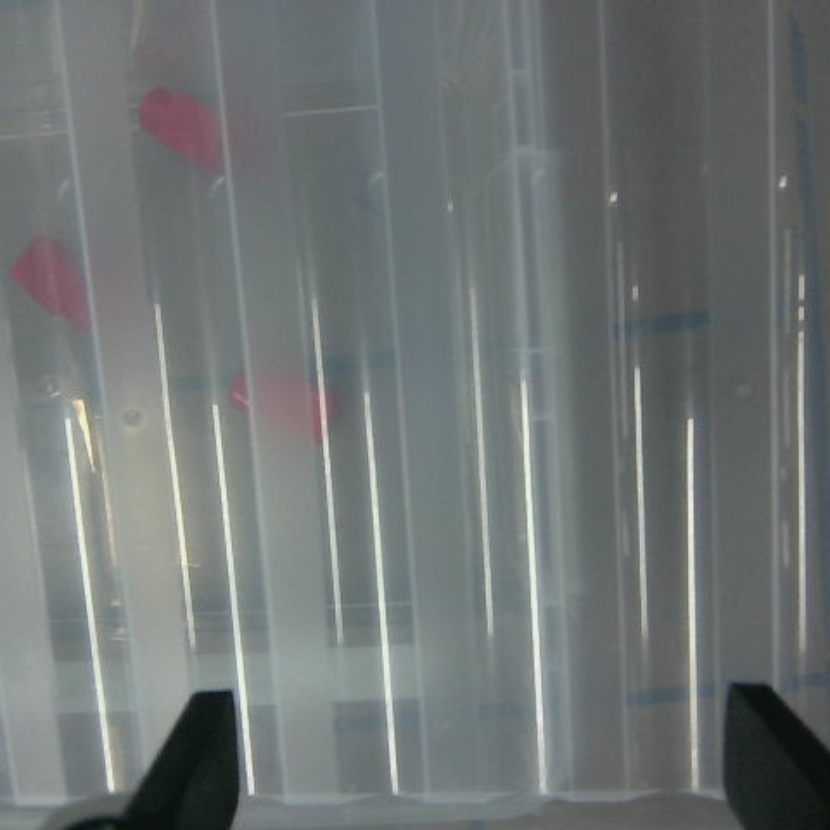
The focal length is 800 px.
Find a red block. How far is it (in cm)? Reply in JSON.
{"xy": [45, 268], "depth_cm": 32.7}
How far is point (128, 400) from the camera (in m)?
0.333
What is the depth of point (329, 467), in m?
0.333
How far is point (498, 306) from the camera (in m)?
0.320
